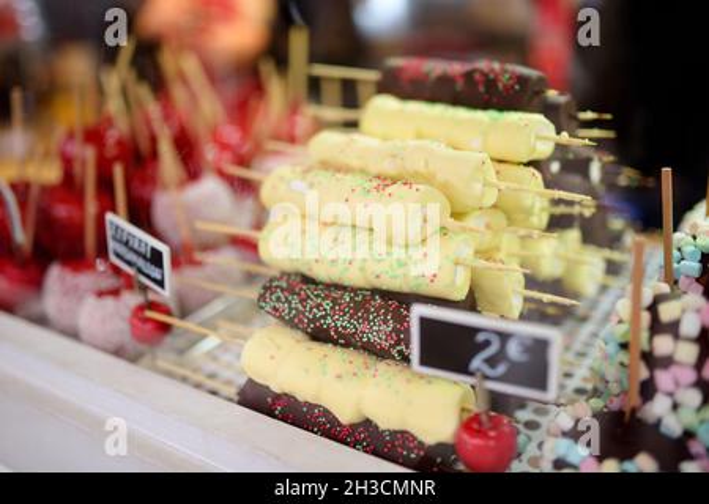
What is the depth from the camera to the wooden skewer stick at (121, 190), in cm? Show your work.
Opposite edges: (117, 160), (122, 218)
True span across the view ~ 4.1 cm
Apparent span = sqrt((122 - 117)**2 + (218 - 160)**2) = 58 px
Focal length ~ 890 px
Distance = focal length * true span / apparent span = 890 * 4.1 / 58 = 62.9 cm
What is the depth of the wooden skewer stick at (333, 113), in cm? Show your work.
Opposite edges: (307, 110), (359, 115)
True span across the view ~ 4.2 cm
Apparent span = sqrt((359 - 307)**2 + (115 - 110)**2) = 52 px
Distance = focal length * true span / apparent span = 890 * 4.2 / 52 = 71.9 cm
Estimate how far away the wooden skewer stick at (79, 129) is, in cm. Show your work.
Opposite edges: (79, 84), (78, 187)
True span across the view ~ 7.9 cm
Apparent span = sqrt((79 - 78)**2 + (187 - 84)**2) = 103 px
Distance = focal length * true span / apparent span = 890 * 7.9 / 103 = 68.3 cm
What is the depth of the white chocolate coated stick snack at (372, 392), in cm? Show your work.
Opposite edges: (242, 352), (460, 421)
True span across the view ~ 12.8 cm
Apparent span = sqrt((460 - 242)**2 + (421 - 352)**2) = 229 px
Distance = focal length * true span / apparent span = 890 * 12.8 / 229 = 49.7 cm
